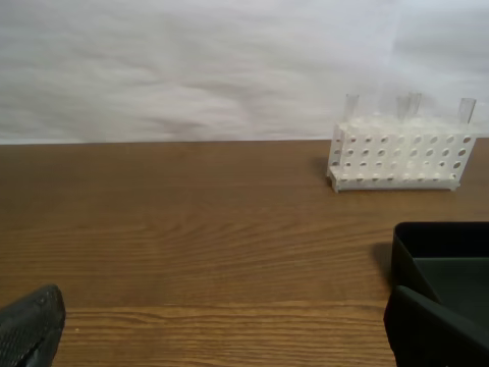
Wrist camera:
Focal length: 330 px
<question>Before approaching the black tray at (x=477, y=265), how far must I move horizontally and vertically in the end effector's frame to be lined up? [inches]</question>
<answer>right 10.2 and down 6.0</answer>
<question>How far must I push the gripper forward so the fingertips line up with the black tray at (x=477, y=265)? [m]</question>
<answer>0.203</answer>
